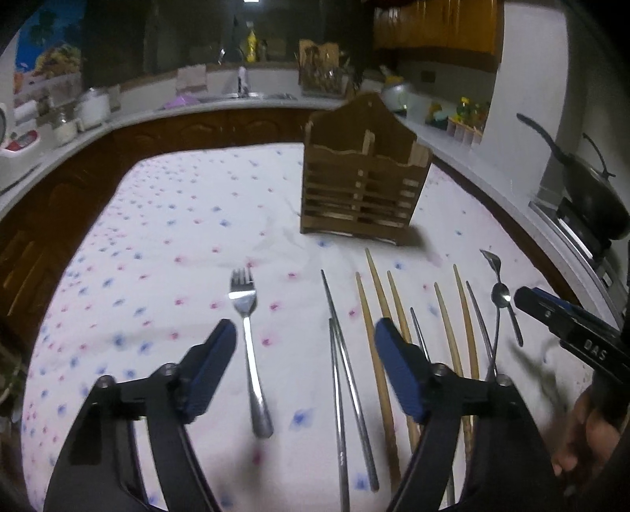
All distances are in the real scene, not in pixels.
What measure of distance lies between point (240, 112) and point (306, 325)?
1.211m

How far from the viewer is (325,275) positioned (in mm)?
263

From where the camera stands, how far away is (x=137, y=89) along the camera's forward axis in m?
1.153

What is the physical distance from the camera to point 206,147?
1.144 metres

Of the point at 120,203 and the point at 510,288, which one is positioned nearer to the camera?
the point at 510,288

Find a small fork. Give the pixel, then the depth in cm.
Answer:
(492,260), 30.4 cm

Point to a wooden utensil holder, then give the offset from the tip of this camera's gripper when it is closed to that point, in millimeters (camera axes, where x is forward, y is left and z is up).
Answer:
[360,185], offset (136, -67, 119)

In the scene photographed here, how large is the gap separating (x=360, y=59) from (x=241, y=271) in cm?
203.2

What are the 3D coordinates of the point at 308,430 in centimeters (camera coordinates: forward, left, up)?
(14.6, -0.4, -12.5)

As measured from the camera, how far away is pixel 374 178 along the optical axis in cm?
25.9

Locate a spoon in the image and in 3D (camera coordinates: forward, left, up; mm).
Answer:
(499,299), at (242, -261, -54)

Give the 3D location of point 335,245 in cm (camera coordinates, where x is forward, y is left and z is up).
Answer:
(30.2, -4.0, 1.7)

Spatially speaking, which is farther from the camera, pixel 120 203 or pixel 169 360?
pixel 120 203

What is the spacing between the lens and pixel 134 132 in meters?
0.962

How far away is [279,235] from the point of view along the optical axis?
30.6 cm

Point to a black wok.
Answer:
(591,197)

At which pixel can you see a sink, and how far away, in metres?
[244, 93], 1.307 metres

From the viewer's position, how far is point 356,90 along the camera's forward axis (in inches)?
52.20

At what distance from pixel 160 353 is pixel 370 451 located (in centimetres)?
19.1

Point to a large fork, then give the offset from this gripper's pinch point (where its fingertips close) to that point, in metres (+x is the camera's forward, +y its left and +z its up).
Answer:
[248,339], offset (0.069, 0.047, -0.035)

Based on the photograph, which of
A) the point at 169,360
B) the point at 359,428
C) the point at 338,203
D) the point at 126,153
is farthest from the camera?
the point at 126,153

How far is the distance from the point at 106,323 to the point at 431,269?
38.7 centimetres

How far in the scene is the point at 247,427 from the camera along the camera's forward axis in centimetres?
14.4
